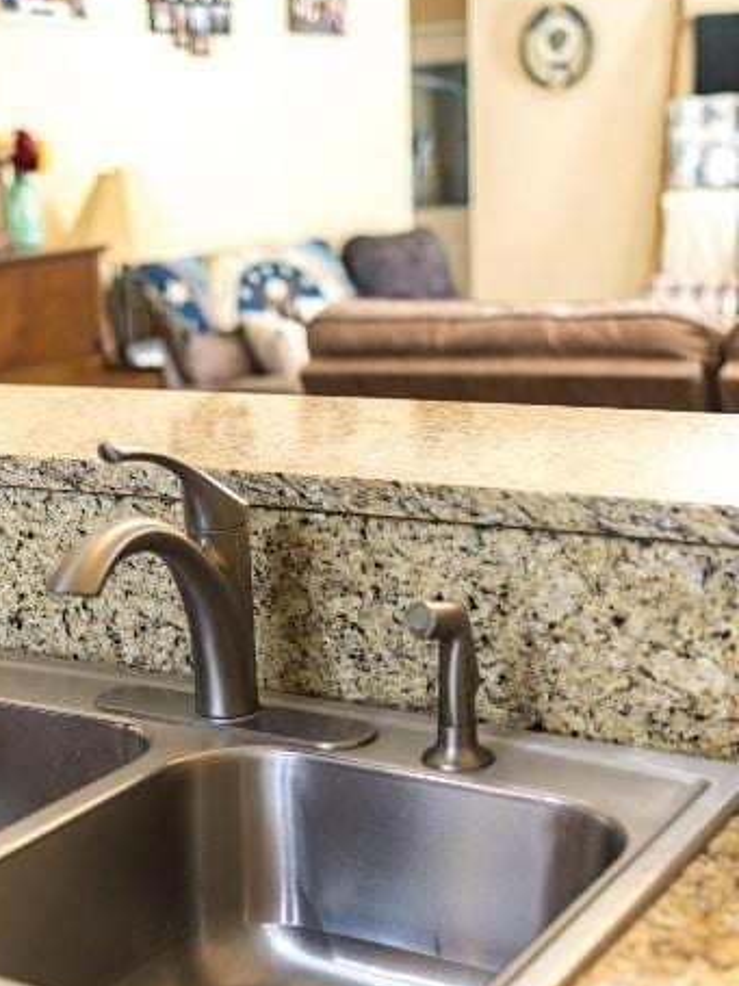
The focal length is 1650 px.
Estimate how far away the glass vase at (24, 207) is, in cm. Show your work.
Endpoints: (19, 172), (27, 252)
True size ≈ 26.4 cm
Apparent size = √((27 - 19)² + (252 - 172)²) = 80 px
Depth = focal length × true size / apparent size = 1650 × 26.4 / 80 = 544.5 cm
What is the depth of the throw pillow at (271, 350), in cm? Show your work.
Endpoints: (272, 311), (273, 377)
True size ≈ 24.4 cm
Apparent size = √((273 - 272)² + (377 - 311)²) = 66 px
Depth = focal length × true size / apparent size = 1650 × 24.4 / 66 = 610.0 cm
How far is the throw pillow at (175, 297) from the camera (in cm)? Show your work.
Endpoints: (134, 274), (203, 274)
True size ≈ 25.2 cm
Apparent size = 203 - 134 = 69 px
Depth = focal length × true size / apparent size = 1650 × 25.2 / 69 = 602.6 cm
